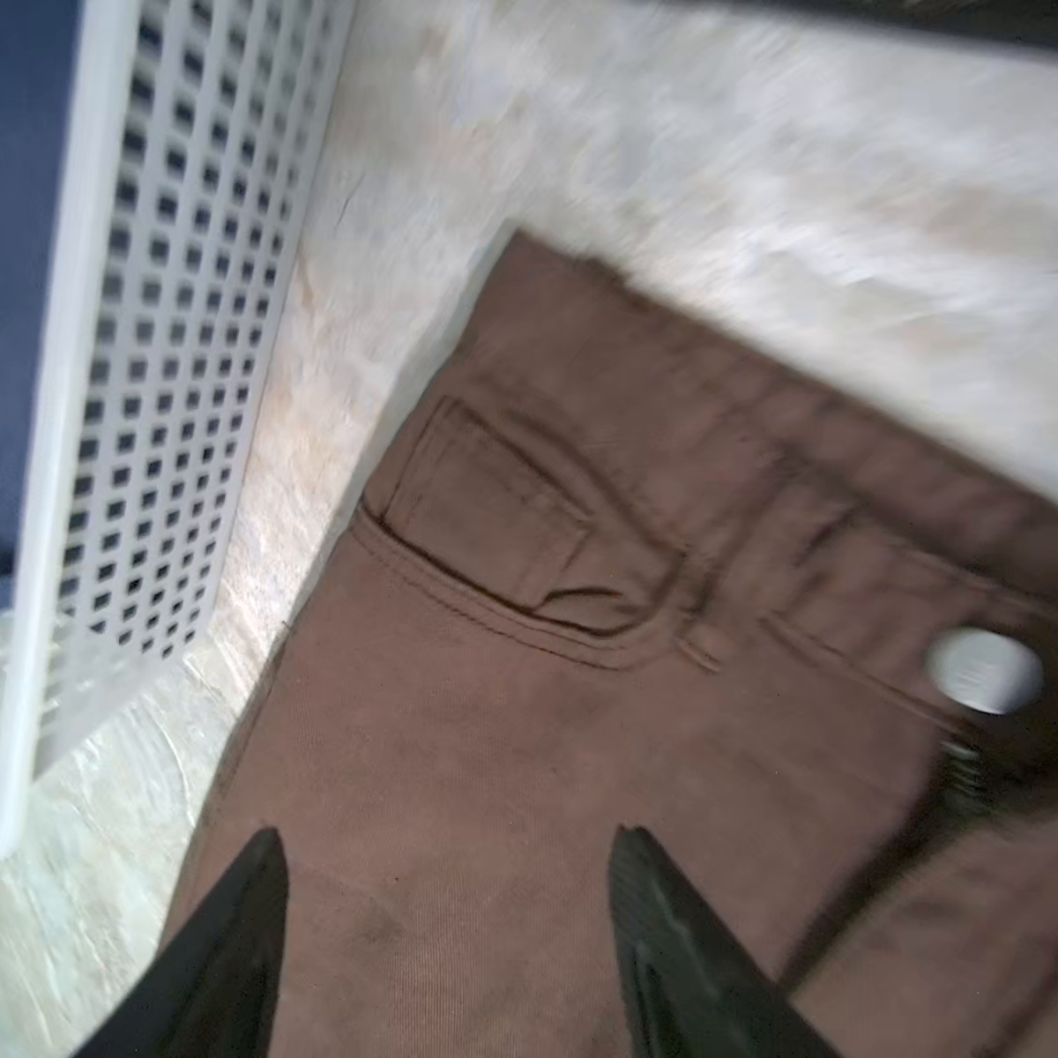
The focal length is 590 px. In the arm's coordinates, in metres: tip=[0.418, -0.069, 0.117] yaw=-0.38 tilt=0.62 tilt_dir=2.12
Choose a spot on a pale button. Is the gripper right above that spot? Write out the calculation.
Pale button: pixel (983, 666)
Spot straight below the gripper: (604, 660)
Gap right in the picture ≈ 0.089 m
Gap up in the picture ≈ 0.013 m
Picture right, in the arm's axes = (cos(yaw), sin(yaw)) = (cos(-0.38), sin(-0.38)) = (0.929, -0.371)
Picture up, in the arm's axes = (-sin(yaw), cos(yaw)) = (0.371, 0.929)
Move = gap right * picture right + gap up * picture up = 0.089 * (0.929, -0.371) + 0.013 * (0.371, 0.929) = (0.088, -0.021) m
Goal = tip + move = (0.418, -0.069) + (0.088, -0.021) = (0.506, -0.090) m
Distance to move = sqrt(0.088^2 + (-0.021)^2) = 0.090 m
Lined up (within 0.02 m)? 0.090 >= 0.02, so no
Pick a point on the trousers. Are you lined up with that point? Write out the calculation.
Trousers: pixel (654, 567)
Spot straight below the gripper: (604, 660)
Gap right in the picture ≈ 0.014 m
Gap up in the picture ≈ 0.028 m
Picture right, in the arm's axes = (cos(yaw), sin(yaw)) = (cos(-0.38), sin(-0.38)) = (0.929, -0.371)
Picture up, in the arm's axes = (-sin(yaw), cos(yaw)) = (0.371, 0.929)
Move = gap right * picture right + gap up * picture up = 0.014 * (0.929, -0.371) + 0.028 * (0.371, 0.929) = (0.023, 0.021) m
Goal = tip + move = (0.418, -0.069) + (0.023, 0.021) = (0.441, -0.048) m
Distance to move = sqrt(0.023^2 + 0.021^2) = 0.031 m
Lined up (within 0.02 m)? 0.031 >= 0.02, so no
